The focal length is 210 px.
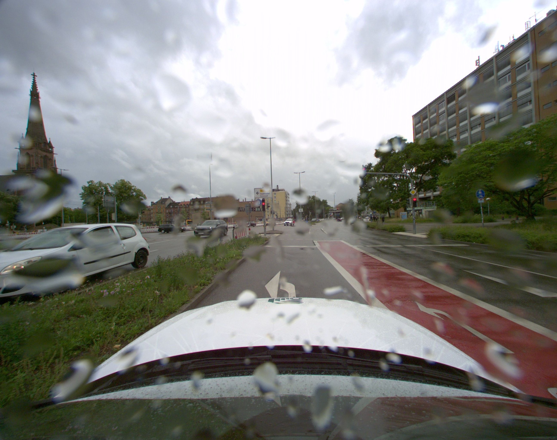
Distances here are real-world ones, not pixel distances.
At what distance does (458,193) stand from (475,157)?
3598mm

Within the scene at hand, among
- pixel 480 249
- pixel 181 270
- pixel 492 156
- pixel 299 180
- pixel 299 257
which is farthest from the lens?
pixel 299 180

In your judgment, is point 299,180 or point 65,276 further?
point 299,180

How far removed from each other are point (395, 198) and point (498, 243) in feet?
129

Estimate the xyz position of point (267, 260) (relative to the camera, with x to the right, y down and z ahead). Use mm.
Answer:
(-537, 1529, 7744)

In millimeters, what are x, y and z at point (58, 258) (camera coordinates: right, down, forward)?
(-5035, 890, 4689)

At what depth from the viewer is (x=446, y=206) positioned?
1984 cm

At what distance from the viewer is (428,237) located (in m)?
14.7

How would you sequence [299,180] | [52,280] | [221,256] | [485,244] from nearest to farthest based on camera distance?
[52,280]
[221,256]
[485,244]
[299,180]

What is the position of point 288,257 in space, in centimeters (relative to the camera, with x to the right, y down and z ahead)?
(23, 152, 825)

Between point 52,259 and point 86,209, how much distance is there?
102 m

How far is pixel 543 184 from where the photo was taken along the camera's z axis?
16.9 m

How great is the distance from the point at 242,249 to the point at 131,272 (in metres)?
4.32

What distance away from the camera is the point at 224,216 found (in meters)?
64.7

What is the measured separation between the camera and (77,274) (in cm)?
476

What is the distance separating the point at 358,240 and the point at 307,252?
590cm

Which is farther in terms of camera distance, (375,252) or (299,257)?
(375,252)

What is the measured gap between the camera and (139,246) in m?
6.64

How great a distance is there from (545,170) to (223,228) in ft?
85.7

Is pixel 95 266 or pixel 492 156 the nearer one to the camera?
pixel 95 266

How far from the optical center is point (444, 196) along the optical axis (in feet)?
64.3

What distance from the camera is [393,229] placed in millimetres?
21345

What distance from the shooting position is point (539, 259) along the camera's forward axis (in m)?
6.99
